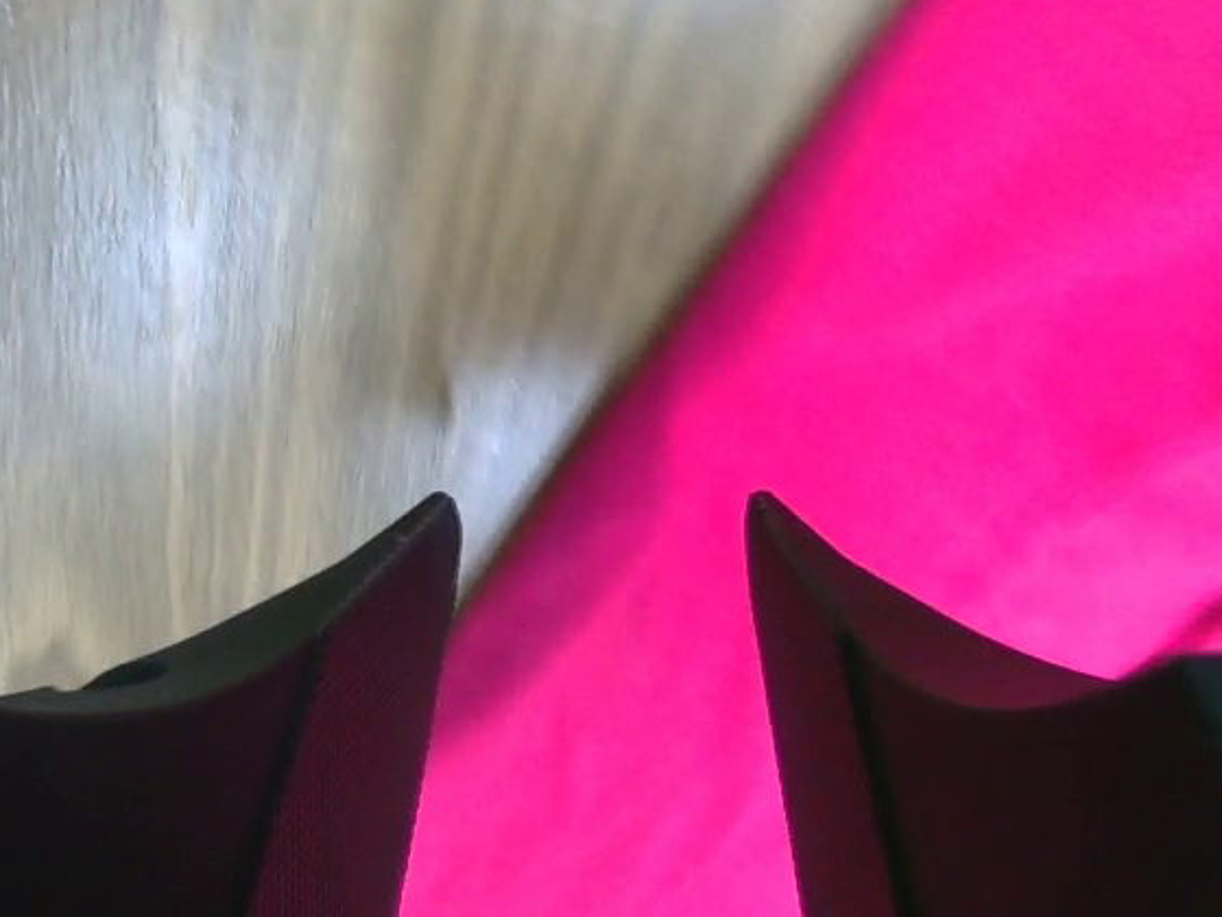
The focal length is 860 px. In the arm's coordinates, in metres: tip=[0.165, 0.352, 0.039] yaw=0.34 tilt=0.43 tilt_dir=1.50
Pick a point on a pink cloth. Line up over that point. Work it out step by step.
Pink cloth: at (1007, 337)
Going straight down, the gripper lands at: (578, 440)
Offset right in the picture ≈ 0.086 m
Offset up in the picture ≈ 0.017 m
Picture right, in the arm's axes = (cos(yaw), sin(yaw)) = (cos(0.34), sin(0.34)) = (0.943, 0.333)
Picture up, in the arm's axes = (-sin(yaw), cos(yaw)) = (-0.333, 0.943)
Move = offset right × picture right + offset up × picture up = 0.086 × (0.943, 0.333) + 0.017 × (-0.333, 0.943) = (0.075, 0.045) m
Target = tip + move = (0.165, 0.352) + (0.075, 0.045) = (0.240, 0.397) m
Distance to move = √(0.075² + 0.045²) = 0.087 m
Lined up before moving (within 0.02 m)? 0.087 ≥ 0.02, so no
